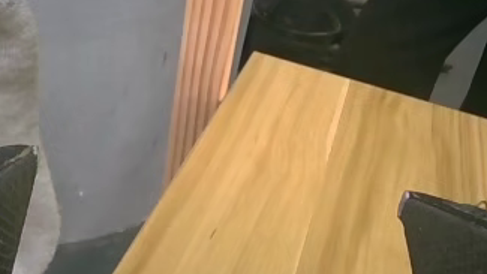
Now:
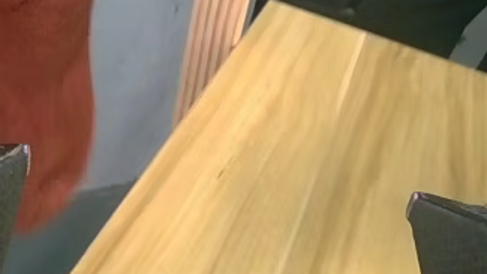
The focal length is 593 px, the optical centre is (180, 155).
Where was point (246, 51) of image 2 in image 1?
[232, 106]
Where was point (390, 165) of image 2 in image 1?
[381, 214]
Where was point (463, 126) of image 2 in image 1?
[451, 169]
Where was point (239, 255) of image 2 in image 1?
out of view
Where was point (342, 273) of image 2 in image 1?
out of view
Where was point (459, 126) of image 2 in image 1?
[447, 170]
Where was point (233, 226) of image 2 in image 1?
out of view
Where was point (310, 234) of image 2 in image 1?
out of view
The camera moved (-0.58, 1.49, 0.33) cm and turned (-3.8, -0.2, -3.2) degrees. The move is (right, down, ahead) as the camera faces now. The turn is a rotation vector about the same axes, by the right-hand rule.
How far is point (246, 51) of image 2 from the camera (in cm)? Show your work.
In image 1: (232, 106)
Lens distortion: small
Without the rotation = (232, 106) rotated by (3.8, 0.2, 3.2) degrees = (238, 69)
Shift in y = 69 - 51 = 18 px
Pixels from centre = 69 - 155 = -86 px
Depth = (focal length · move down - pixels from centre · move ahead) / shift = (593 · 1.49 - (-86) · 0.33) / 18 = (883.57 - (-28.38)) / 18 = 911.95 / 18 = 50.7 cm
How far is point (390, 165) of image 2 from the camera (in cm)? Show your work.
In image 1: (381, 214)
Lens distortion: small
Without the rotation = (381, 214) rotated by (3.8, 0.2, 3.2) degrees = (380, 186)
Shift in y = 186 - 165 = 21 px
Pixels from centre = 186 - 155 = 31 px
Depth = (focal length · move down - pixels from centre · move ahead) / shift = (593 · 1.49 - 31 · 0.33) / 21 = (883.57 - 10.23) / 21 = 873.34 / 21 = 41.6 cm
